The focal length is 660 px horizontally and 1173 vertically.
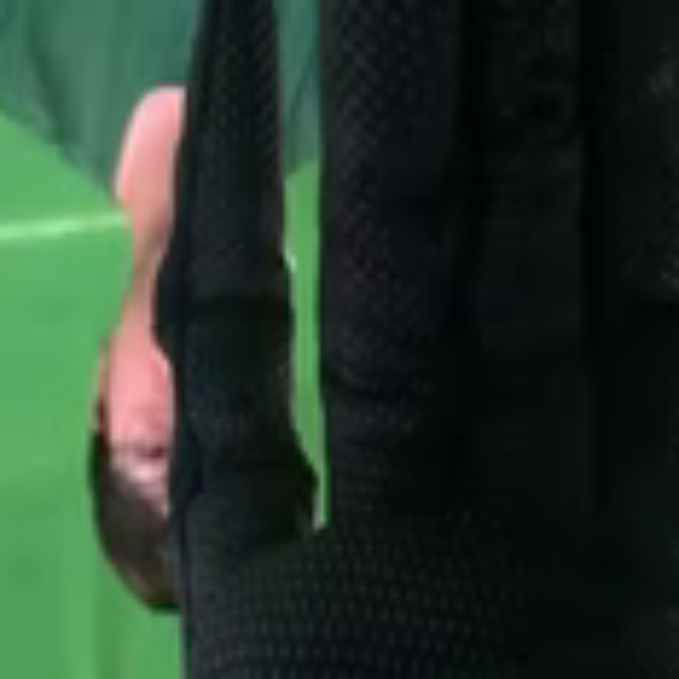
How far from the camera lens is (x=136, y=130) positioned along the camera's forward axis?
2.099 ft

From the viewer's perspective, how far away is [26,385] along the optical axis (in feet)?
4.121

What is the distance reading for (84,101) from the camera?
2.062ft

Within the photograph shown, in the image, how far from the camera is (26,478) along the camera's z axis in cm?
130.9

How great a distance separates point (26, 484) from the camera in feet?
4.308

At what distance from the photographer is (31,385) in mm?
1261

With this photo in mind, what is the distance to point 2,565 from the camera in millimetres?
1342
